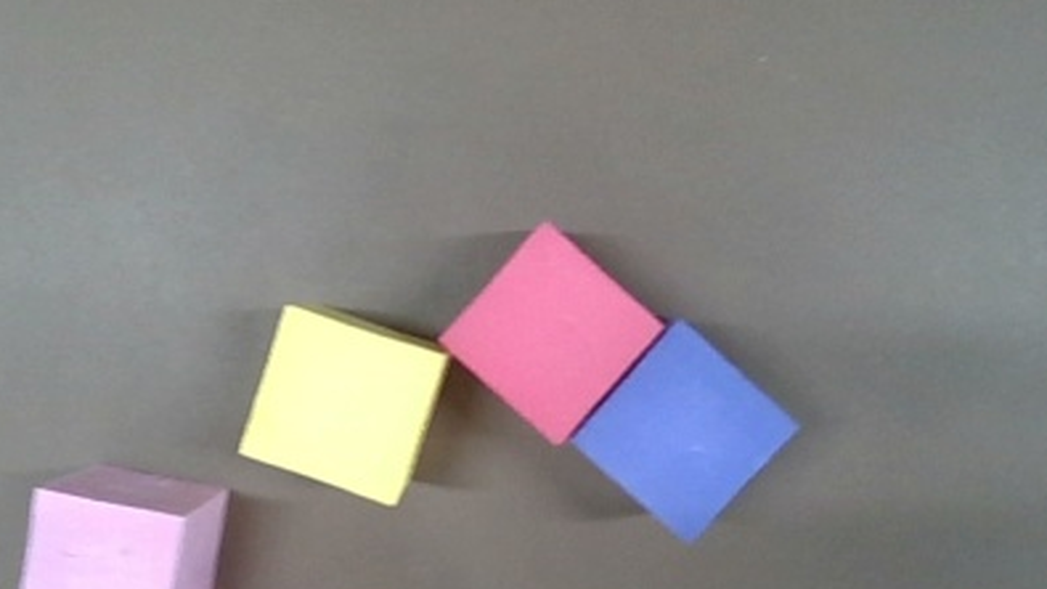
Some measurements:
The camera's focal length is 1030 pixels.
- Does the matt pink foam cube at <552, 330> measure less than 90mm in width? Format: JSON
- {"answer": true}
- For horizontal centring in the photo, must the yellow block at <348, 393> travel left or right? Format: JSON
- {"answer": "right"}
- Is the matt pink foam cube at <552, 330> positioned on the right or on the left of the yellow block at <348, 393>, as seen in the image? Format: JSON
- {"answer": "right"}
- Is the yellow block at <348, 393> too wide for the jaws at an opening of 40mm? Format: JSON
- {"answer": true}
